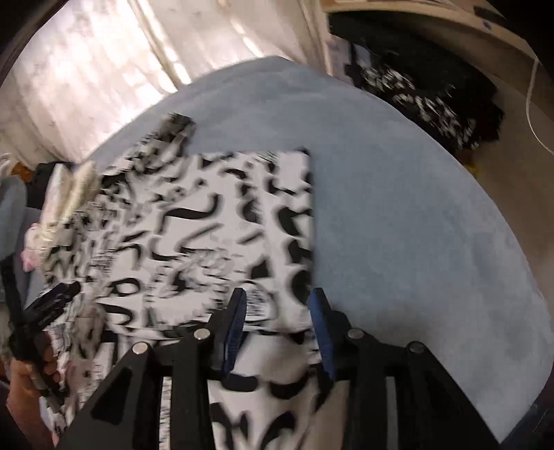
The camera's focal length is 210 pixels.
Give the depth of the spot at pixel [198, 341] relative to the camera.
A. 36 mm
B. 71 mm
B

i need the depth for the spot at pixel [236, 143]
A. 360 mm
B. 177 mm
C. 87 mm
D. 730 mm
A

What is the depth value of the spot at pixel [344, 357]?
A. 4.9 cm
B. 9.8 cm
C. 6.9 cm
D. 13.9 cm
C

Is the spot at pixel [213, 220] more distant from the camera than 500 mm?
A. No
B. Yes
A

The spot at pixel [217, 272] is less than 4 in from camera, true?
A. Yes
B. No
B

